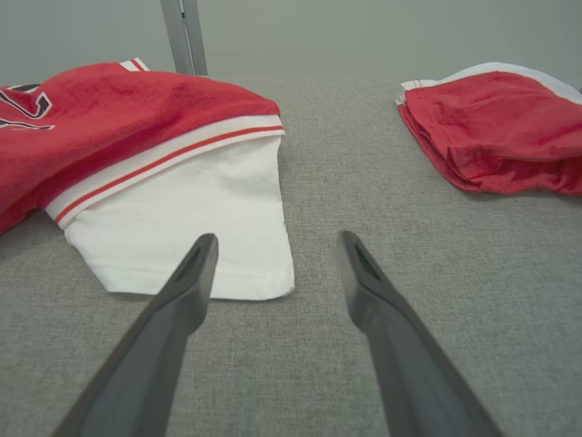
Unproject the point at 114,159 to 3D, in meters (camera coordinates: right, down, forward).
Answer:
(-0.113, -0.037, 0.181)

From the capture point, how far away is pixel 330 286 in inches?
6.58

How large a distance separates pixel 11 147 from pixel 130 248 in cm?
8.5

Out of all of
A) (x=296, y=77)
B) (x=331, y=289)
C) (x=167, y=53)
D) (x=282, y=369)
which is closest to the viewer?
(x=282, y=369)

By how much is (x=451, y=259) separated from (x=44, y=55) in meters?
0.91

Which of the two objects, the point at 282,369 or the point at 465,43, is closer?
the point at 282,369

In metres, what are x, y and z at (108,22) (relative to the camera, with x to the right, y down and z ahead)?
(-0.397, -0.429, 0.605)

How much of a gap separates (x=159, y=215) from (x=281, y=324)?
0.322 ft

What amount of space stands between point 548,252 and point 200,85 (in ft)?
0.80

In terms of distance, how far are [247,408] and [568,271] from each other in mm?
198

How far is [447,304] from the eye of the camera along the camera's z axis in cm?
16.5

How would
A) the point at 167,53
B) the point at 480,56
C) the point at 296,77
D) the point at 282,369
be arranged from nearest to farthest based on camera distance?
the point at 282,369 → the point at 296,77 → the point at 167,53 → the point at 480,56

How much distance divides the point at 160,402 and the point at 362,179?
197mm

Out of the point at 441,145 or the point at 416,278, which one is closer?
the point at 416,278

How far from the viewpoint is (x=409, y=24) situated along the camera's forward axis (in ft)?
2.18

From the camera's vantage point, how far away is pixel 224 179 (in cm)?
20.0

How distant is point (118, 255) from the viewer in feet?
0.52

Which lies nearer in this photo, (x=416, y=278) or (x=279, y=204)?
(x=416, y=278)

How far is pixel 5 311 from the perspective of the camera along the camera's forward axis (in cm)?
14.5

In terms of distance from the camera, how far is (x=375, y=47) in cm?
69.6

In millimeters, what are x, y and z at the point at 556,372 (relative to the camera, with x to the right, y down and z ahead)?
(127, 74, 147)

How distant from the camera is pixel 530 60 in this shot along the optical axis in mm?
728

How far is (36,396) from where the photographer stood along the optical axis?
125mm
